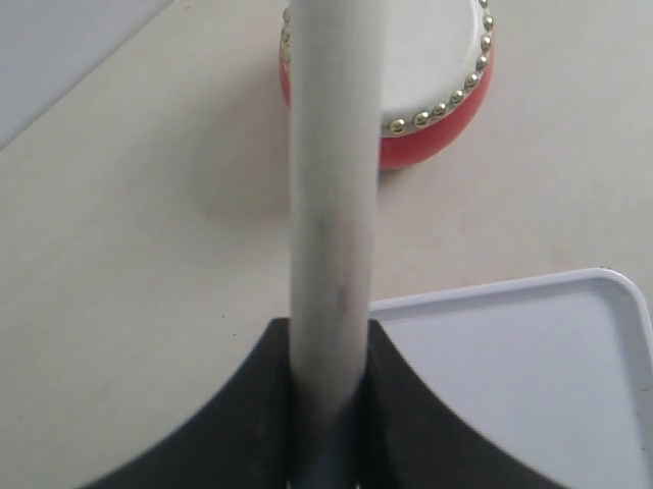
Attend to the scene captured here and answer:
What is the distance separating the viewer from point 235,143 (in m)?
0.397

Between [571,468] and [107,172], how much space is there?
1.328 feet

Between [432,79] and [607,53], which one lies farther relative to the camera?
[607,53]

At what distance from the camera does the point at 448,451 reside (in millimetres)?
67

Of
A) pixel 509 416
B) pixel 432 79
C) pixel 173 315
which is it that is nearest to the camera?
pixel 432 79

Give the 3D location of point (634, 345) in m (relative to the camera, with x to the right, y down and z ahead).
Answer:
(0.214, 0.086, 0.350)

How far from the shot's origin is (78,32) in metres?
0.379

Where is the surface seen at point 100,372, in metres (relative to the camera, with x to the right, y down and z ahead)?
(-0.171, 0.115, 0.387)

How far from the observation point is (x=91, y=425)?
0.383 metres

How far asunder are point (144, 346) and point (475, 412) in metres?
0.249

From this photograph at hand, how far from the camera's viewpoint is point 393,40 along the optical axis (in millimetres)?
283

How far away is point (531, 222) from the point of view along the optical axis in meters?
0.369

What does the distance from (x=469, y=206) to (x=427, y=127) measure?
0.352 ft

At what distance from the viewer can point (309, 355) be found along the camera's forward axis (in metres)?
0.087

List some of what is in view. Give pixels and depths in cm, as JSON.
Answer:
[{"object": "thin pale wooden stick", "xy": [332, 153], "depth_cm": 7.6}]

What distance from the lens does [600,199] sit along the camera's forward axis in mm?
367

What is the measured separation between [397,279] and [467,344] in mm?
67

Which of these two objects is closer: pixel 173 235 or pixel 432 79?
pixel 432 79
